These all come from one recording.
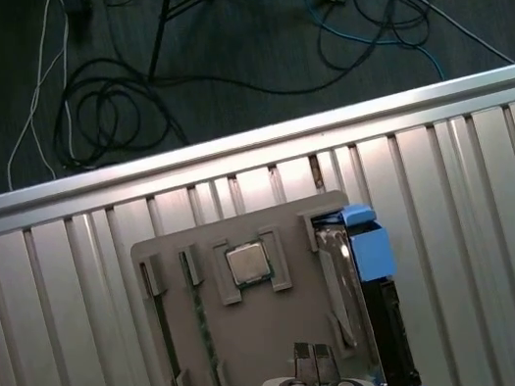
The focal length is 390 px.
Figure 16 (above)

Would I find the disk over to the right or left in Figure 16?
Right
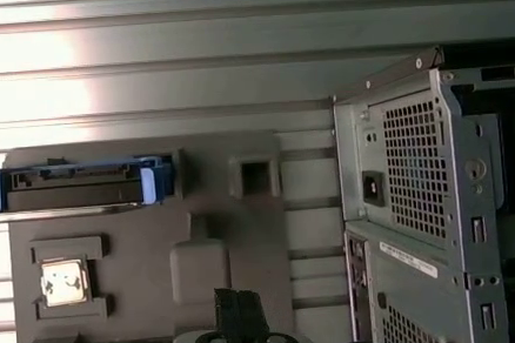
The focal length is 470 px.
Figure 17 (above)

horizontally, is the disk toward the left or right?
Left
